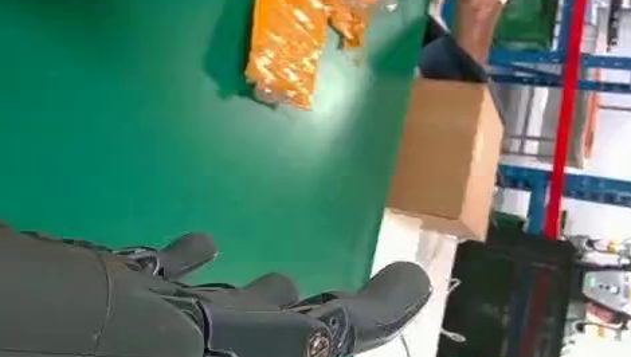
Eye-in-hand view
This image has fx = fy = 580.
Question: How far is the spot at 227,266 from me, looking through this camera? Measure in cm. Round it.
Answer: 53 cm

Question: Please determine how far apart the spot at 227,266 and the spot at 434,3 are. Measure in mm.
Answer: 623 mm

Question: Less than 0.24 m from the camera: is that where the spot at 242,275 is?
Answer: no

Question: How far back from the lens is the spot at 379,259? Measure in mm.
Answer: 896 mm

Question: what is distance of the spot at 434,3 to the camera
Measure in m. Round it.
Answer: 0.95 m

